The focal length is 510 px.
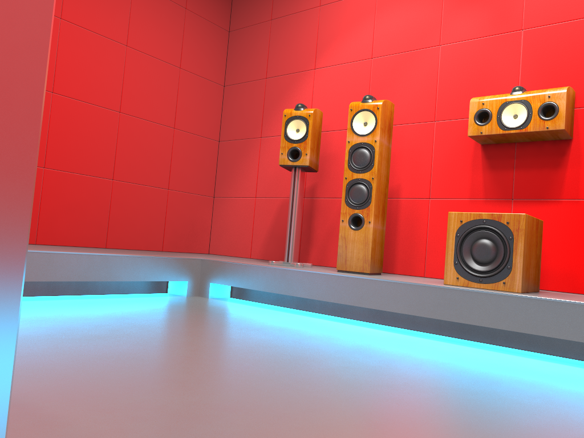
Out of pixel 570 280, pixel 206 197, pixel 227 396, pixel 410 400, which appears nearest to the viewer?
pixel 227 396

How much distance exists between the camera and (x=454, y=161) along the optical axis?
314 cm

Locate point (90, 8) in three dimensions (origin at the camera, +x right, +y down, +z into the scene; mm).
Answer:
(-1396, -1459, 3512)

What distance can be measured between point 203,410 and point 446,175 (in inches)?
96.9

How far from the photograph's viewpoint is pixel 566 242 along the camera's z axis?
2718mm

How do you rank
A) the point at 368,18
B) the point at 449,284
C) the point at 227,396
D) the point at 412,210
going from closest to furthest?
1. the point at 227,396
2. the point at 449,284
3. the point at 412,210
4. the point at 368,18

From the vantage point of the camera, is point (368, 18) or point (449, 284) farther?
point (368, 18)

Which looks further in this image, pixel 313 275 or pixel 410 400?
pixel 313 275

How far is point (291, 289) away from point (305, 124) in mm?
1074

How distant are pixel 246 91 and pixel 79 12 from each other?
1.42m

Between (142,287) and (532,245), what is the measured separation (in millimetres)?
2256

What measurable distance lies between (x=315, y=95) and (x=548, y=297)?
2330mm

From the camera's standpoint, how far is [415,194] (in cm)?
328

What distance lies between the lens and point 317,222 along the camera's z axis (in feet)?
12.3

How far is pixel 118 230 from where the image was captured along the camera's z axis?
3.73 m

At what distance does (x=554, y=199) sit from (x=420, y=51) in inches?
51.3

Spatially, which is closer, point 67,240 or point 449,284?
point 449,284

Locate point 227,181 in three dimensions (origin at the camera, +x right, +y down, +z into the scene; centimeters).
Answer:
(-56, -33, 438)

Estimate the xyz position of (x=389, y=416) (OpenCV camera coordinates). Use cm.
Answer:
(23, 46, 117)

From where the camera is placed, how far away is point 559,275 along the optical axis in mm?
2721

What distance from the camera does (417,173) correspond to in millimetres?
3288

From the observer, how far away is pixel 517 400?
4.60ft

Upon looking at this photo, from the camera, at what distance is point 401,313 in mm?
2417
